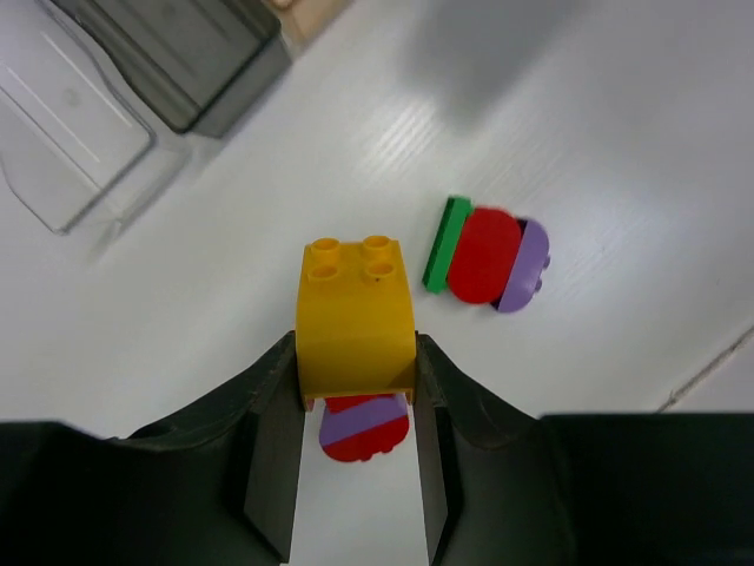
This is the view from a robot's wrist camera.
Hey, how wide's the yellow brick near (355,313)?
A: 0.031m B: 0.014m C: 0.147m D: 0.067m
A
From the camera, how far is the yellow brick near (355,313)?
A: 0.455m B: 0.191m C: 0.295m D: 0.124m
D
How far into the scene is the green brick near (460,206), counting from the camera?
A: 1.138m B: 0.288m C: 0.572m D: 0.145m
B
